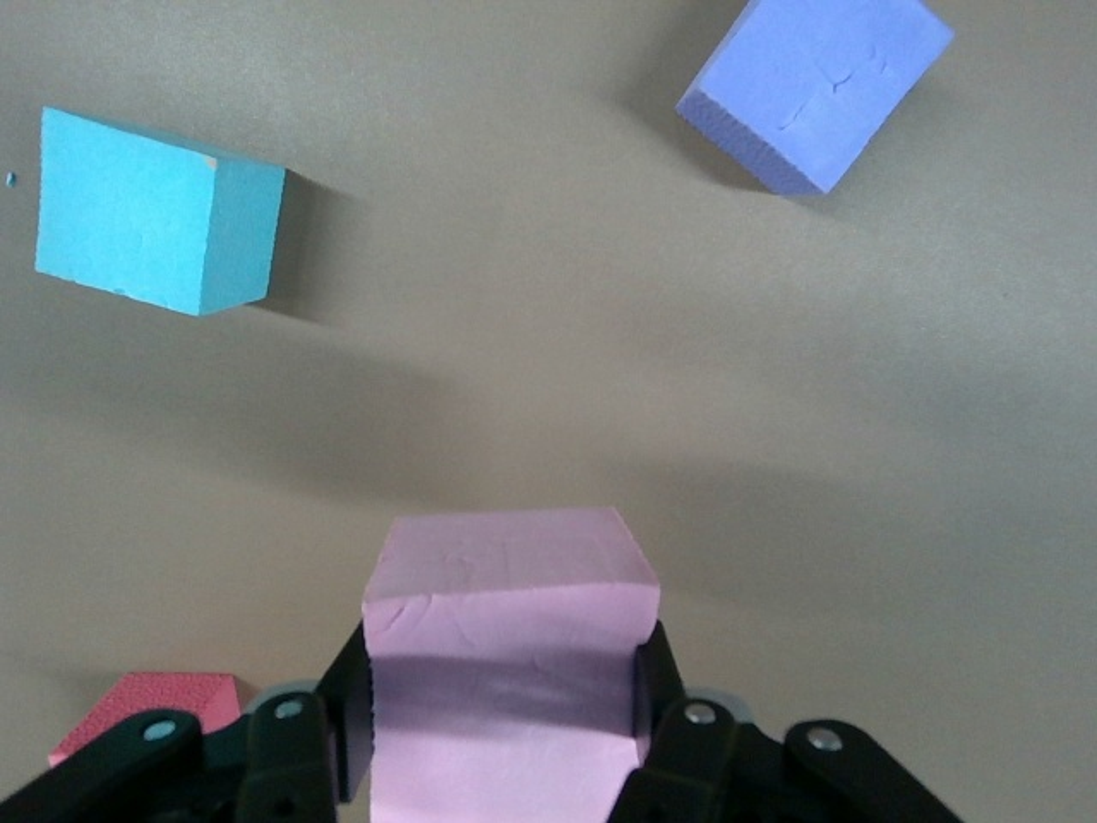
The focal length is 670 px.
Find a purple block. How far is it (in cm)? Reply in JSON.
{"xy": [816, 88], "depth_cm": 22.2}
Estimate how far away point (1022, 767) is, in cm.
37.8
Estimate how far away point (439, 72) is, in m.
0.276
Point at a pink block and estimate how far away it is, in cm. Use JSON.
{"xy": [509, 660], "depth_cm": 13.7}
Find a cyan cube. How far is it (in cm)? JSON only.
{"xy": [158, 210], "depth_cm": 23.8}
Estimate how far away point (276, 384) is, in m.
0.317
